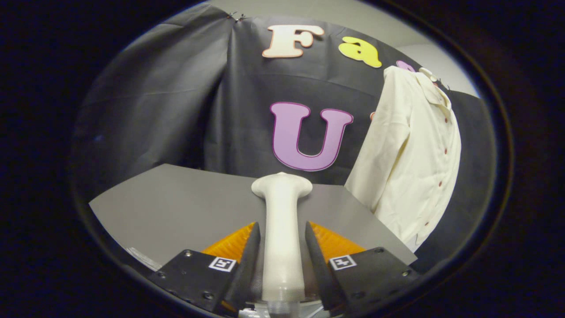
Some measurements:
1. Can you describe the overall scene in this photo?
A fisheye view looks past two gripper fingers with orange parts towards a grey surface, with a pale, smooth object standing upright between them. Behind it hangs black sheeting decorated with large colourful letters. A cream button-up garment hangs on the right.
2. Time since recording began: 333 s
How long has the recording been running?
333 seconds
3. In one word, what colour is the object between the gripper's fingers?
White
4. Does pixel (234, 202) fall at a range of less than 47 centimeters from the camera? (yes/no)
yes
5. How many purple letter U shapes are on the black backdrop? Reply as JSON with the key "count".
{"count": 1}
